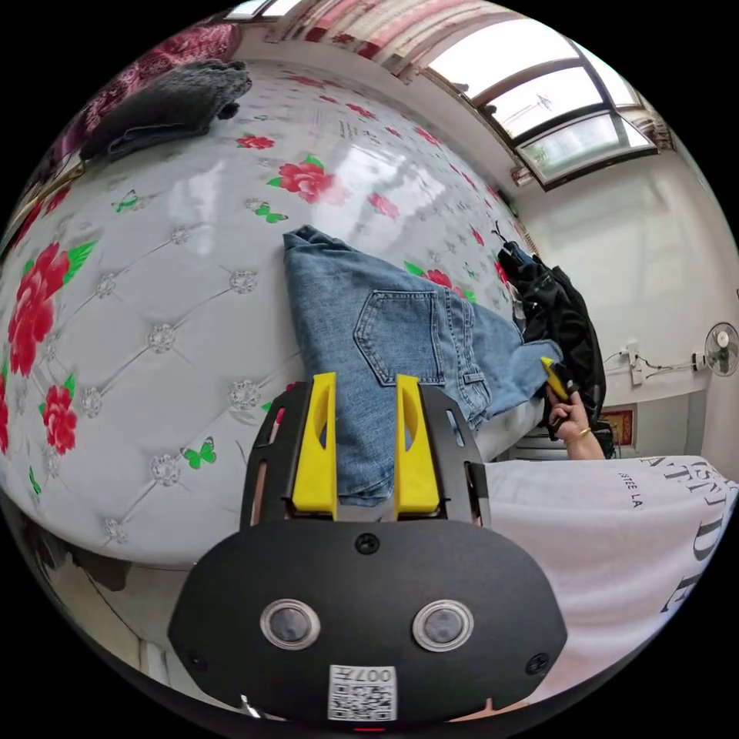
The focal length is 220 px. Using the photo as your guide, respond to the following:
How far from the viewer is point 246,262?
0.670ft

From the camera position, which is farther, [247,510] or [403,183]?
[403,183]

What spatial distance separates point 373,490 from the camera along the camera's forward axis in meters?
0.190

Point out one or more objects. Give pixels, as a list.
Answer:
- flower-print padded bed cover (161, 269)
- dark grey folded garment (173, 104)

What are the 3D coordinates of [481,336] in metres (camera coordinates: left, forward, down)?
(-0.219, 0.395, -0.077)

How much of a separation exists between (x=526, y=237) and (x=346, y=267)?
1.958m

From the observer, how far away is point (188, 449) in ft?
0.481

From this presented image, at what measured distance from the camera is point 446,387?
282mm

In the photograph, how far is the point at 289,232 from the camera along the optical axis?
219mm

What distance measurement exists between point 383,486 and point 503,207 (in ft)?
6.368

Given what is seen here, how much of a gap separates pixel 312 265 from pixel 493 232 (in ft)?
3.144

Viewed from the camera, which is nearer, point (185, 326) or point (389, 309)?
point (185, 326)

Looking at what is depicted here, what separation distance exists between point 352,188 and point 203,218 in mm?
273

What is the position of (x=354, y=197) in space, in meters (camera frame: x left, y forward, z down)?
(0.030, 0.315, -0.322)

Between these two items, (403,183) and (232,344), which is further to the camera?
(403,183)

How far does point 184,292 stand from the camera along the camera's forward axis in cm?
16.3

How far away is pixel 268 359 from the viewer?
0.678ft

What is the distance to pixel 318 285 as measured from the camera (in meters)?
0.212
